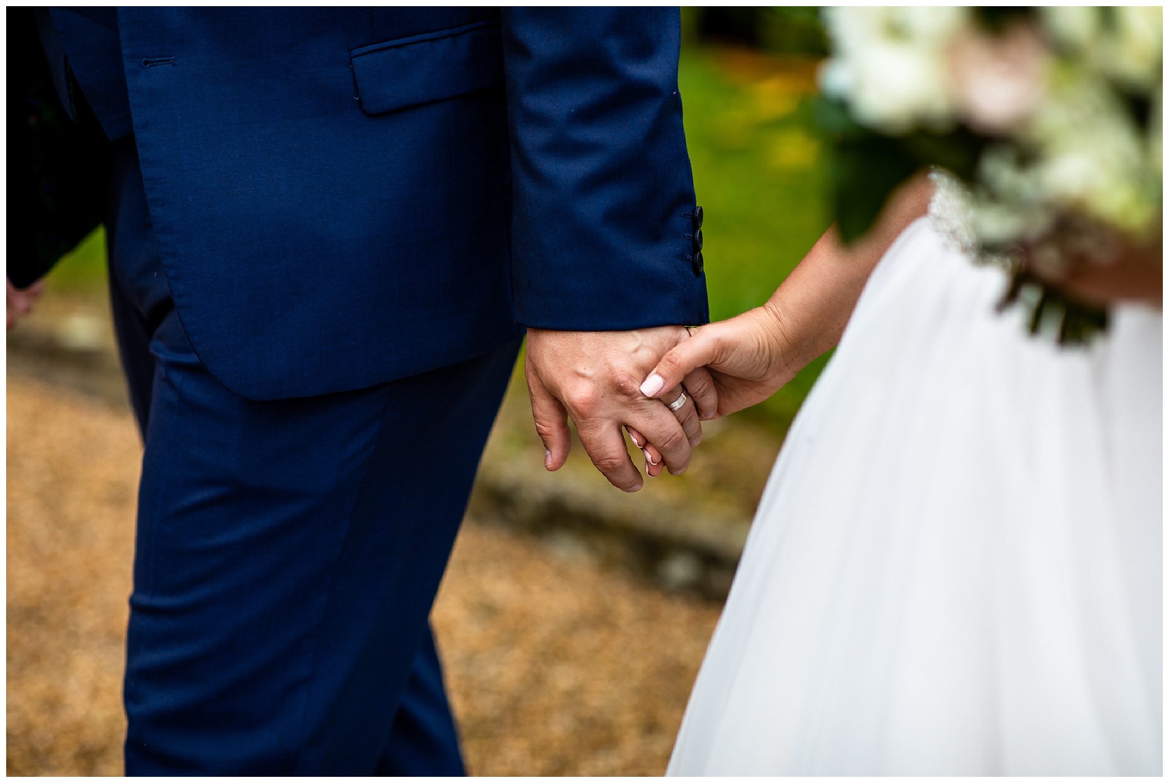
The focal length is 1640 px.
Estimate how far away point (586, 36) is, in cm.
88.9
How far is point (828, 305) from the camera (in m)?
0.986
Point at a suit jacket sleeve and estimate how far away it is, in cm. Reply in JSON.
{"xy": [599, 169], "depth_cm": 90.5}
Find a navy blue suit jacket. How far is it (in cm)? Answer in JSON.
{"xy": [397, 180], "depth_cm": 94.8}
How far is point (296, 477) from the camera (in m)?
0.982
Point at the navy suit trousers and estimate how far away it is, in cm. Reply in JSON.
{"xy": [284, 550], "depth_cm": 99.4}
